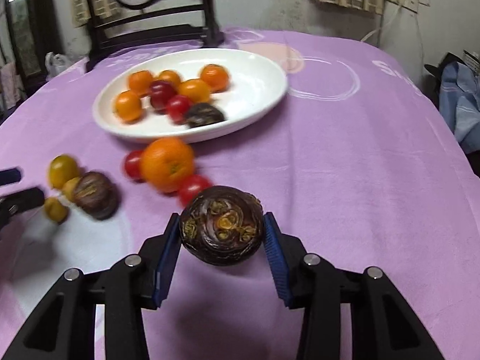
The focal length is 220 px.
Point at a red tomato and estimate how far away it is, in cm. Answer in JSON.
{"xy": [193, 183], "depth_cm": 15.9}
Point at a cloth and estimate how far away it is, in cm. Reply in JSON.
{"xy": [358, 167], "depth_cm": 17.8}
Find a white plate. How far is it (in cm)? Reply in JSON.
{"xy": [259, 82], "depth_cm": 29.0}
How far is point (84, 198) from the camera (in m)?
0.155
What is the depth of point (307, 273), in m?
0.071
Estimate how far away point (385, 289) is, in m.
0.052
